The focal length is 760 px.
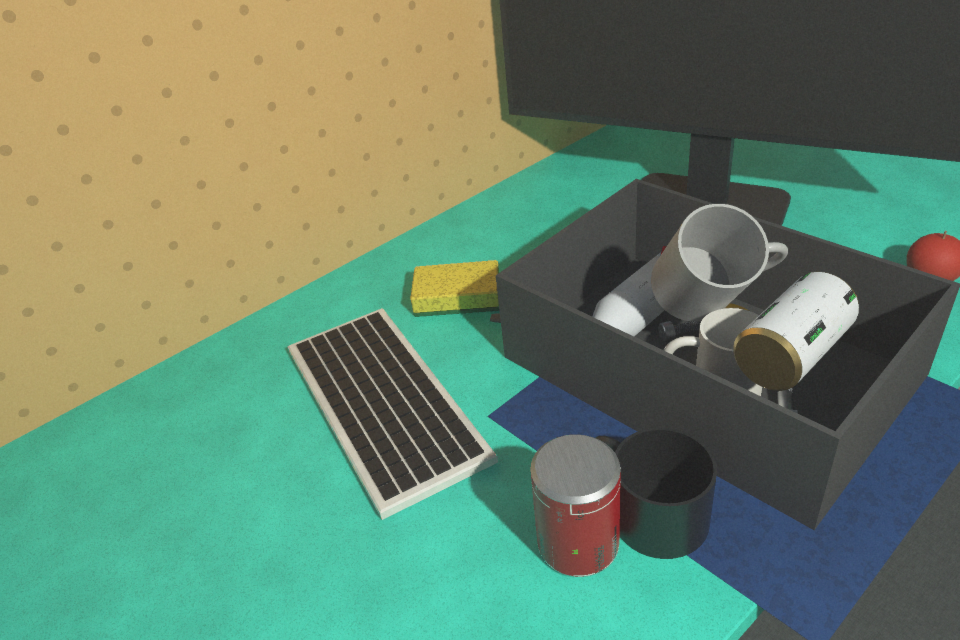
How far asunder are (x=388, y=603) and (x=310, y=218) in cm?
54.9

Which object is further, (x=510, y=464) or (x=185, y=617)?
(x=510, y=464)

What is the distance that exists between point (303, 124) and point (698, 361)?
1.846 ft

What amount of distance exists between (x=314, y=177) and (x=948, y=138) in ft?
2.559

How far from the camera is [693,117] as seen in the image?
40.44 inches

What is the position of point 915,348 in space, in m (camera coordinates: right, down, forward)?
(0.399, 0.026, 0.700)

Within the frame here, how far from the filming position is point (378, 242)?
1.130 meters

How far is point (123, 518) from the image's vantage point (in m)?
0.779

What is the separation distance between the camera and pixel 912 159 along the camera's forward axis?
1.169m

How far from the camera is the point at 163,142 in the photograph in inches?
33.81

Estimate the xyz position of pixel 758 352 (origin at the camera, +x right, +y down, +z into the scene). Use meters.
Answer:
(0.251, 0.029, 0.690)

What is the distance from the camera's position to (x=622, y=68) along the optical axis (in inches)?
40.57

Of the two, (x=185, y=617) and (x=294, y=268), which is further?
(x=294, y=268)

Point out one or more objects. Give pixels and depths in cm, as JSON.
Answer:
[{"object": "can", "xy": [796, 331], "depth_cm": 67.5}, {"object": "keyboard", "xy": [389, 412], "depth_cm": 83.4}]

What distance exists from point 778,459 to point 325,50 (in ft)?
2.289

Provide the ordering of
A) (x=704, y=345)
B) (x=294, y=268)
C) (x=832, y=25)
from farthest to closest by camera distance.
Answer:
(x=294, y=268)
(x=832, y=25)
(x=704, y=345)

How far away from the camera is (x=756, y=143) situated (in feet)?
4.133

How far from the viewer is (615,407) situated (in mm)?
803
